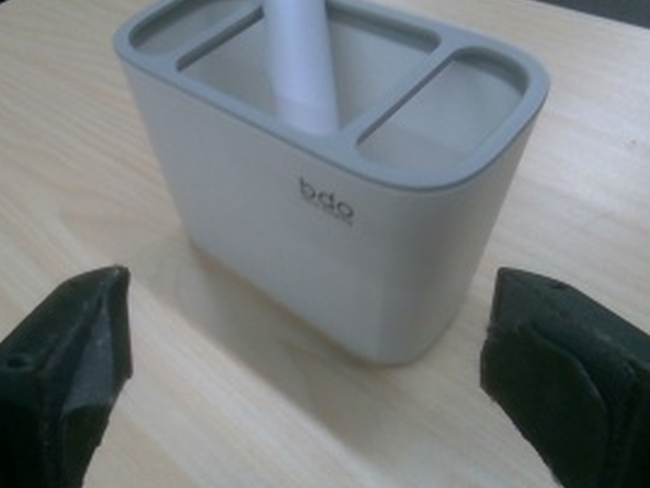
depth to the grey holder at column 340, row 190: 16cm
the spot at column 134, row 120 depth estimate: 34cm
measured distance the grey holder at column 340, row 190 to the spot at column 134, row 120: 24cm
